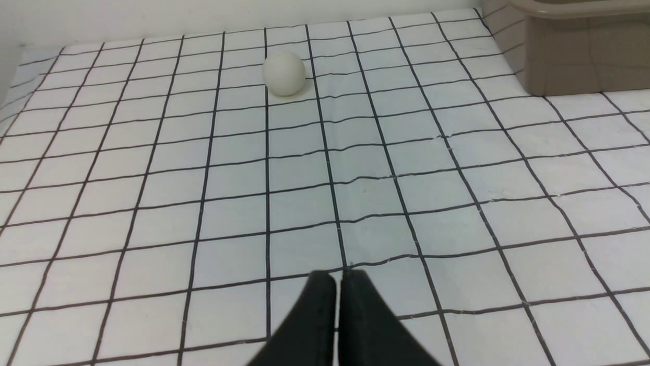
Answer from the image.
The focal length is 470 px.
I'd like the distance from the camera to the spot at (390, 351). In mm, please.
Depth: 79 mm.
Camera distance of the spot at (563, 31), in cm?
Around 35.2 cm.
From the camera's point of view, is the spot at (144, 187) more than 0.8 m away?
no
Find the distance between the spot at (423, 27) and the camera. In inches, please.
Approximately 20.4 in.
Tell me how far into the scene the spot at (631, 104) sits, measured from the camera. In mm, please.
Roughly 383 mm from the viewpoint.
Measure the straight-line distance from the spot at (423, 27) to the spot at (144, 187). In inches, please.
I get 13.3 in.
